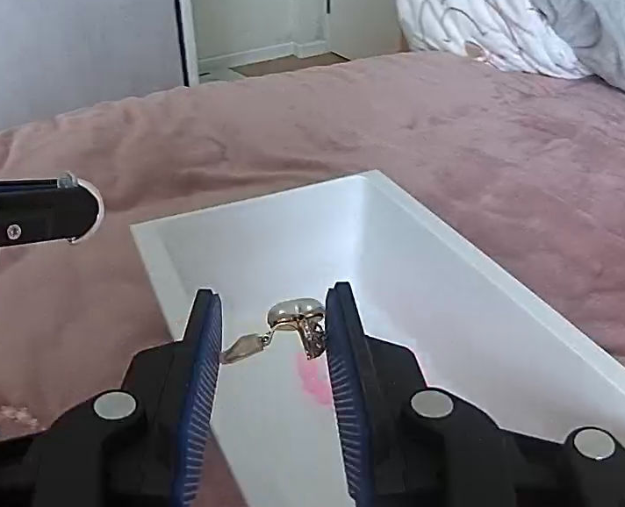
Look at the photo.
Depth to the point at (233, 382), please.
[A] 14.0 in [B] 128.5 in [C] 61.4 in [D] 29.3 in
A

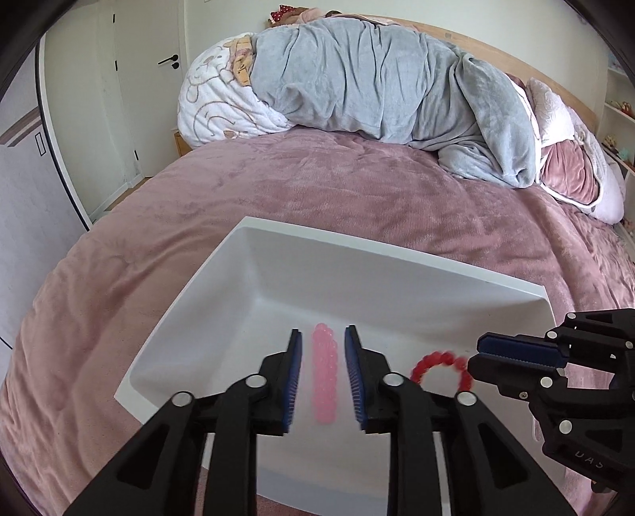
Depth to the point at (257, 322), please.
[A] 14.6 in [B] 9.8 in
B

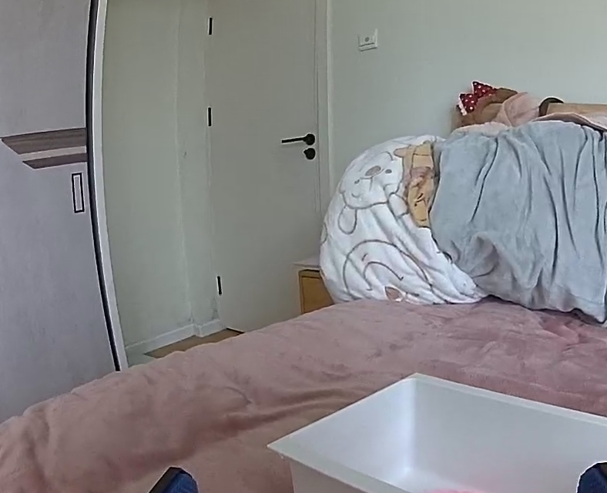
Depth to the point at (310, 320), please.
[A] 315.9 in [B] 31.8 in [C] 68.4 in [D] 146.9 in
B

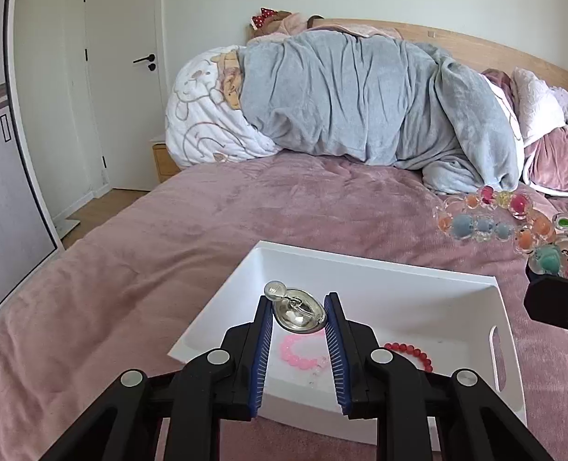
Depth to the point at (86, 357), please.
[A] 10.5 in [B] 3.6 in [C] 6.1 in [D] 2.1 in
A

